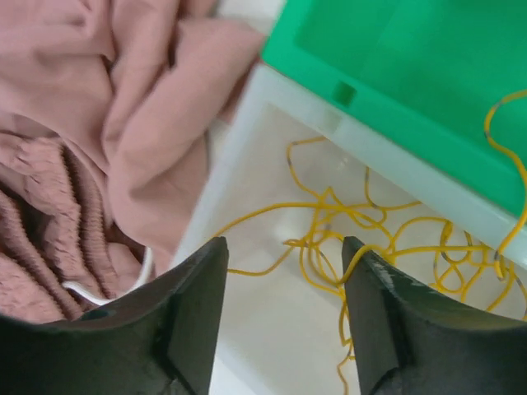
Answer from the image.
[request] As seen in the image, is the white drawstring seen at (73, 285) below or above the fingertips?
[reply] below
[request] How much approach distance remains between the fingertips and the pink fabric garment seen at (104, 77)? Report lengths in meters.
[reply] approx. 0.126 m
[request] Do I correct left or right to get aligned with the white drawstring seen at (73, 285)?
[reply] left
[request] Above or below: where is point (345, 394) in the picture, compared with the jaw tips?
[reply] below
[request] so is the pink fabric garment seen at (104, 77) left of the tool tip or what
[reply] yes
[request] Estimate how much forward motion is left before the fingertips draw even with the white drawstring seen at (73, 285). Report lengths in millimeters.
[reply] approx. 29 mm
